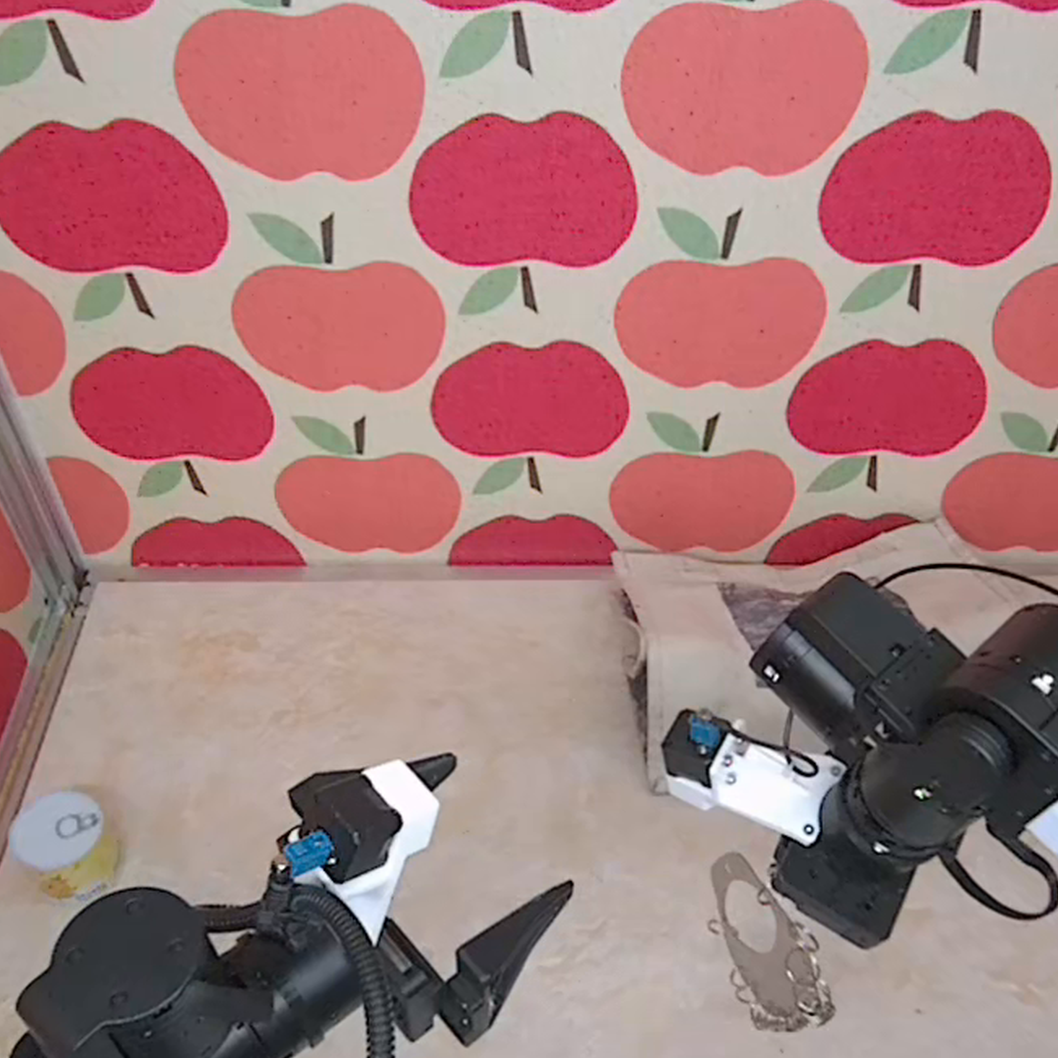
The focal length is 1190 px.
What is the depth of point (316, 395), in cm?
112.8
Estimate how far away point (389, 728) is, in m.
1.124
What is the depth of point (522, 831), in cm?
103.6
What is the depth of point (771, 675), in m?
0.568
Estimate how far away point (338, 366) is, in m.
1.104
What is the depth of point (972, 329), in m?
1.075
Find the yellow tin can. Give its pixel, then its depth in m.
(60, 837), 0.972 m
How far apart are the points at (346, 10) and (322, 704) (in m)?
0.586
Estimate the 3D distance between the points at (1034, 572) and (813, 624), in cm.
81.5
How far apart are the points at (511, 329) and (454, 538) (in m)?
0.261
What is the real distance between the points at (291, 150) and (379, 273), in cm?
12.1
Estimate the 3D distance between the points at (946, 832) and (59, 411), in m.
0.938
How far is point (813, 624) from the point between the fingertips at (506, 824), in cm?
18.4
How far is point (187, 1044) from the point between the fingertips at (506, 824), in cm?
19.3
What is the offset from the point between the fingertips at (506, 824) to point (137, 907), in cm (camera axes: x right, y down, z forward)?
-13.6, 1.6, -13.8
